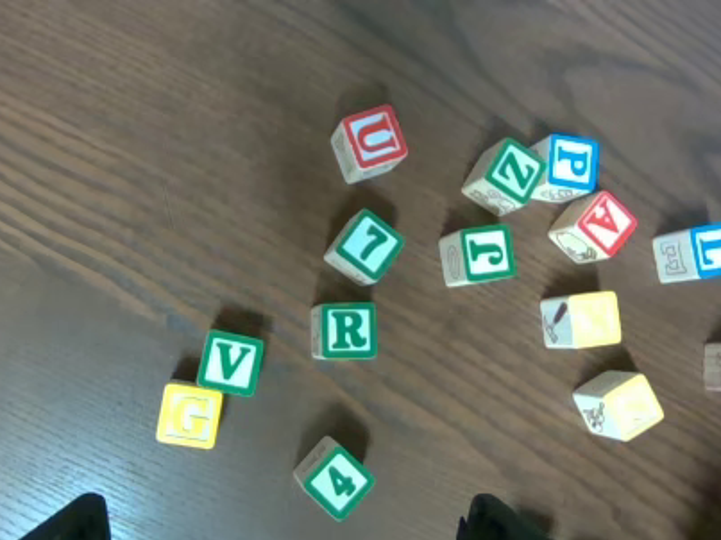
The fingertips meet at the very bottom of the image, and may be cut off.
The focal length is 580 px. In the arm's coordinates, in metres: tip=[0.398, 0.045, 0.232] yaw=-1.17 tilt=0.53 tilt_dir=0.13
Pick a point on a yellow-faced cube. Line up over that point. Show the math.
Yellow-faced cube: pixel (188, 417)
Going straight down, the gripper lands at: (216, 409)
Error right in the picture ~ -0.015 m
Error up in the picture ~ -0.005 m
Picture right, in the arm's axes = (cos(yaw), sin(yaw)) = (cos(-1.17), sin(-1.17)) = (0.390, -0.921)
Picture up, in the arm's axes = (-sin(yaw), cos(yaw)) = (0.921, 0.390)
Move = error right * picture right + error up * picture up = -0.015 * (0.390, -0.921) + (-0.005) * (0.921, 0.390) = (-0.010, 0.012) m
Goal = tip + move = (0.398, 0.045) + (-0.010, 0.012) = (0.388, 0.057) m
Length of the move = sqrt((-0.010)**2 + 0.012**2) = 0.016 m
Lined up to begin with (within 0.02 m)? 0.016 < 0.02, so yes
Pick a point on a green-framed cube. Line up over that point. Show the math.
Green-framed cube: pixel (235, 351)
Going straight down, the gripper lands at: (216, 409)
Error right in the picture ~ 0.008 m
Error up in the picture ~ 0.030 m
Picture right, in the arm's axes = (cos(yaw), sin(yaw)) = (cos(-1.17), sin(-1.17)) = (0.390, -0.921)
Picture up, in the arm's axes = (-sin(yaw), cos(yaw)) = (0.921, 0.390)
Move = error right * picture right + error up * picture up = 0.008 * (0.390, -0.921) + 0.030 * (0.921, 0.390) = (0.031, 0.004) m
Goal = tip + move = (0.398, 0.045) + (0.031, 0.004) = (0.429, 0.049) m
Length of the move = sqrt(0.031**2 + 0.004**2) = 0.031 m
Lined up to begin with (within 0.02 m)? 0.031 >= 0.02, so no
